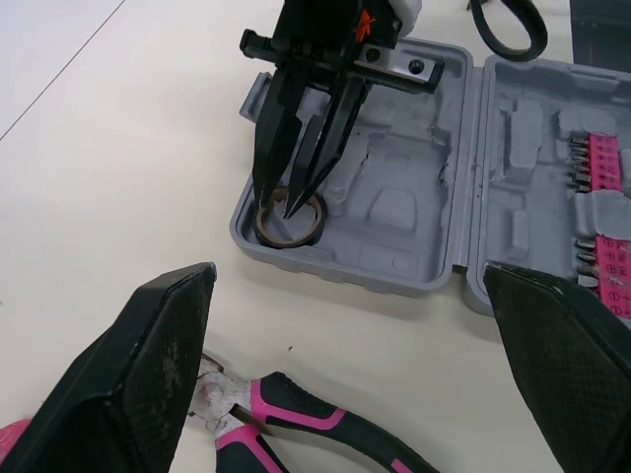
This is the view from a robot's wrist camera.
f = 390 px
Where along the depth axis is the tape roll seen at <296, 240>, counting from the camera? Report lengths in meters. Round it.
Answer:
Somewhere near 0.21 m.
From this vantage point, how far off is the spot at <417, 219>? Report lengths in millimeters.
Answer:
221 mm from the camera.
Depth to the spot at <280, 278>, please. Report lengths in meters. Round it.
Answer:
About 0.21 m from the camera.
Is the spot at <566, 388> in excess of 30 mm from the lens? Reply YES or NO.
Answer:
YES
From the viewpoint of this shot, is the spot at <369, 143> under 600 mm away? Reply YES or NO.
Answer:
YES
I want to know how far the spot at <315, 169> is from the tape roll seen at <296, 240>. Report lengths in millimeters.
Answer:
Looks like 41 mm.
